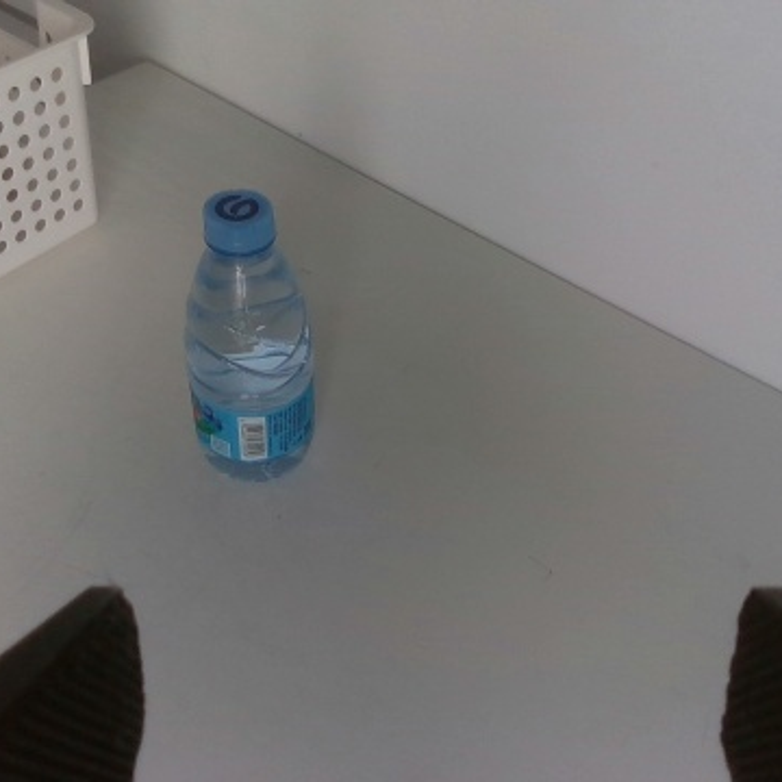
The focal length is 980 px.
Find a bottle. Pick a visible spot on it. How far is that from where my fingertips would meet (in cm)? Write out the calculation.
Where the fingertips would meet: at (435, 661), depth: about 11.9 cm
Bottle: at (246, 307), depth: about 45.6 cm
Ahead = object depth - fingertip depth = 45.6 - 11.9 = 33.7 cm
Right of the fingertips: about -6.7 cm
Down from the fingertips: about -7.4 cm
Distance = sqrt(ahead^2 + right^2 + down^2) = sqrt(33.7^2 + (-6.7)^2 + (-7.4)^2) = 35.1 cm
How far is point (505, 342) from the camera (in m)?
0.64
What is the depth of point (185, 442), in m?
0.56
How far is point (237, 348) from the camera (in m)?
0.47
